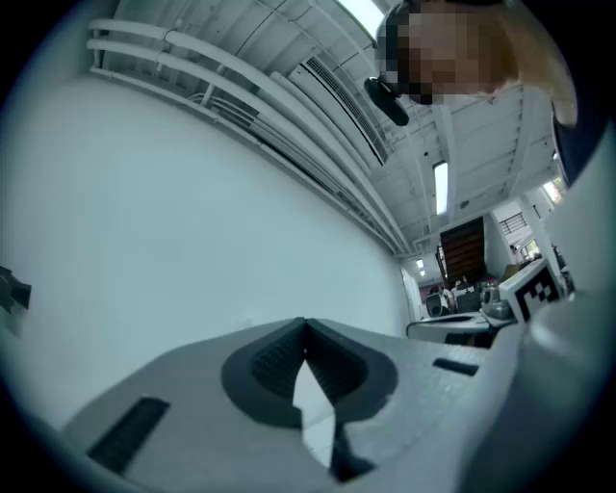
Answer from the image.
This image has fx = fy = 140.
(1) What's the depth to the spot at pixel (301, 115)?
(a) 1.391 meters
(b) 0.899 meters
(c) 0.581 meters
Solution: (b) 0.899 meters
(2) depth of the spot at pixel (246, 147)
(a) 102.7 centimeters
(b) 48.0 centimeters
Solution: (a) 102.7 centimeters
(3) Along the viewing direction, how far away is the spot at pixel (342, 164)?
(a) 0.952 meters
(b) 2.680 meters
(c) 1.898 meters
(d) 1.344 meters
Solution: (d) 1.344 meters
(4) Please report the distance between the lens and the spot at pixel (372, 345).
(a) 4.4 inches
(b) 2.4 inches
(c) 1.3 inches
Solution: (b) 2.4 inches
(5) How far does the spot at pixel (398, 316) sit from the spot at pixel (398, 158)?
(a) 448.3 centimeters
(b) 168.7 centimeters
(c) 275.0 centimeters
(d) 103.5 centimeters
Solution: (c) 275.0 centimeters
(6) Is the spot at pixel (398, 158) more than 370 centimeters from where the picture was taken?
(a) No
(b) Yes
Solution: (a) No
